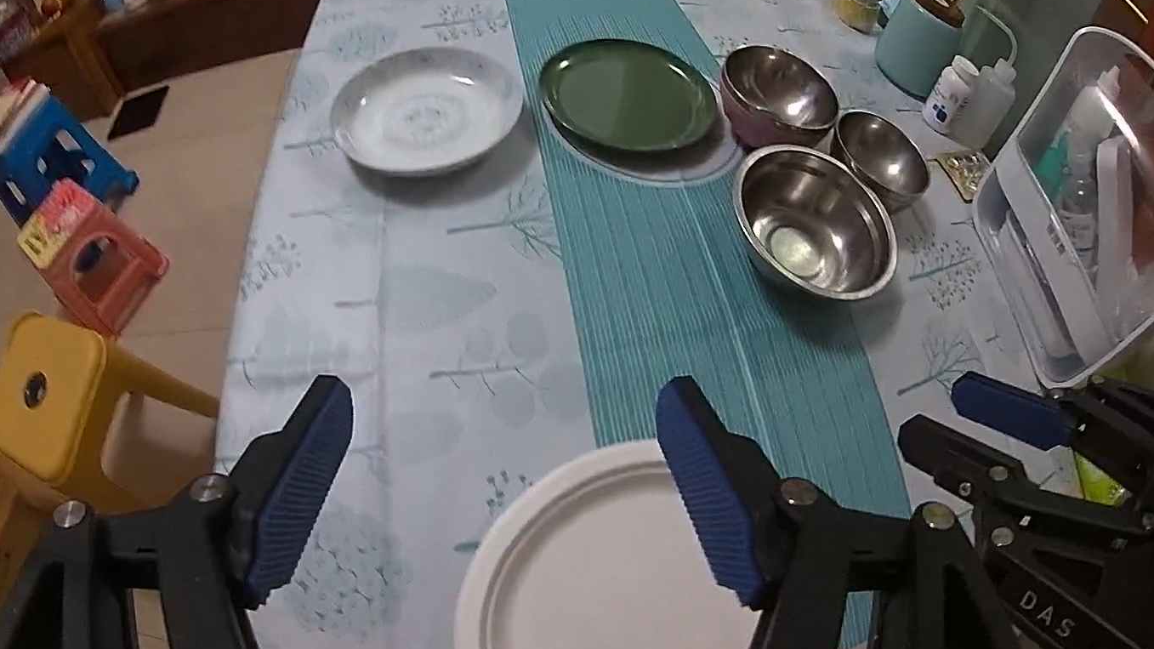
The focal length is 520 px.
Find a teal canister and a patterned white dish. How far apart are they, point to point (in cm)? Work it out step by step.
Teal canister: pixel (918, 41), depth ≈ 47.1 cm
Patterned white dish: pixel (425, 122), depth ≈ 48.3 cm
Difference across the image ≈ 62.5 cm
Depth difference = 48.3 - 47.1 = 1.2 cm
Total distance = √(difference across the image² + depth difference²) = √(62.5² + 1.2²) = 62.5 cm
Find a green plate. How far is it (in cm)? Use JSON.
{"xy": [628, 96], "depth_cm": 48.9}
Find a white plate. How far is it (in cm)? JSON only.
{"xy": [586, 619], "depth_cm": 24.6}
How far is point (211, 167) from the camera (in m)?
1.521
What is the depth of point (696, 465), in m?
0.093
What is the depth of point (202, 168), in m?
1.522
